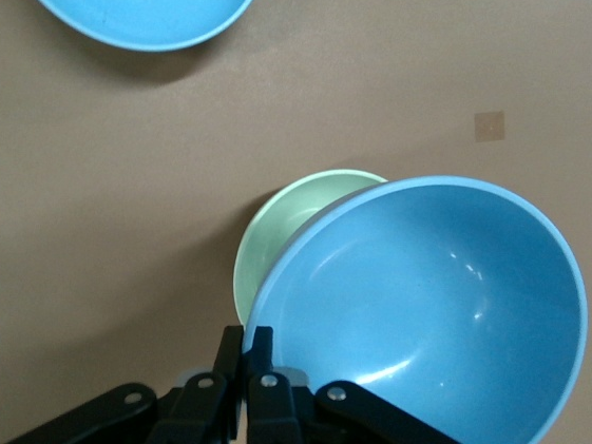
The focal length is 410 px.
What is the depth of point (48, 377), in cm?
26.8
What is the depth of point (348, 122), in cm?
30.4
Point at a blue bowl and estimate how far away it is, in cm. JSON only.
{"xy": [432, 291], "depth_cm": 17.8}
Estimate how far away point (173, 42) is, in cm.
22.0
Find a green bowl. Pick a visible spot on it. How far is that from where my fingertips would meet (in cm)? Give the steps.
Where the fingertips would meet: at (248, 349), depth ≈ 16.4 cm
Green bowl: at (288, 209), depth ≈ 25.3 cm
Forward = object depth - fingertip depth = 25.3 - 16.4 = 8.9 cm
Right of the fingertips ≈ 1.9 cm
Down from the fingertips ≈ -5.4 cm
Total distance = sqrt(forward^2 + right^2 + down^2) = sqrt(8.9^2 + 1.9^2 + (-5.4)^2) = 10.6 cm
